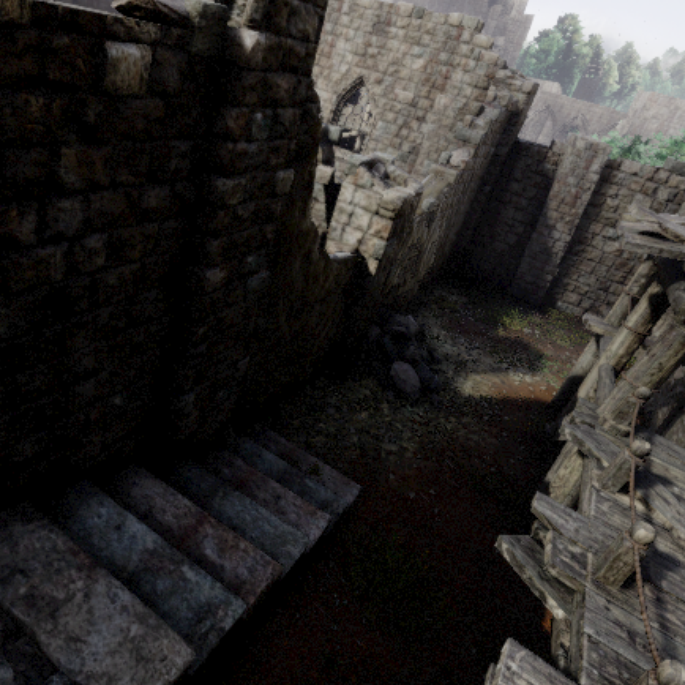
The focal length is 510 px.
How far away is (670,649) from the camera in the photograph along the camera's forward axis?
5.19m

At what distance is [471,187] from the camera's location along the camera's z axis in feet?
56.6

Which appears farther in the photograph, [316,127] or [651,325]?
[651,325]

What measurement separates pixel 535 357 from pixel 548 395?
2210 millimetres

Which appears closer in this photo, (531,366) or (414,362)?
(414,362)

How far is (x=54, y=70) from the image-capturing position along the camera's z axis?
3238 mm

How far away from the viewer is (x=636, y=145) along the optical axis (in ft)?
101

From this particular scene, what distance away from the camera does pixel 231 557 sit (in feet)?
19.6

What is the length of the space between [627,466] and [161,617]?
217 inches

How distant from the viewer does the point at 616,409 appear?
26.7 feet

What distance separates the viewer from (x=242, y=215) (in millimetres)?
5645

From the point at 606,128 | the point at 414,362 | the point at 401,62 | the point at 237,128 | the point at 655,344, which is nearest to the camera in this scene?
the point at 237,128

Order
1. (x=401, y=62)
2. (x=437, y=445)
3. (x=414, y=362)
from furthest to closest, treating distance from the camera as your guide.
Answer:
(x=401, y=62)
(x=414, y=362)
(x=437, y=445)

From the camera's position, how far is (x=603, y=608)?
5.36 metres

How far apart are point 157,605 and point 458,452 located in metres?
7.07

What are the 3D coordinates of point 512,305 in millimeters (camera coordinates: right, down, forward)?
(6437, -1574, 19882)

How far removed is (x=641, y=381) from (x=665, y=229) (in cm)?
230

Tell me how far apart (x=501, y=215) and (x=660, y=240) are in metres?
12.4

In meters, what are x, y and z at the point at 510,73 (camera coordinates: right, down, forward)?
(5.83, -9.43, 16.97)

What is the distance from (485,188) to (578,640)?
15.9 meters

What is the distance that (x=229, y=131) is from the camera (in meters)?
4.83

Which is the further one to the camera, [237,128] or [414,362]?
[414,362]

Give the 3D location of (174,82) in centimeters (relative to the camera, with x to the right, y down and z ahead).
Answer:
(-153, -237, 423)
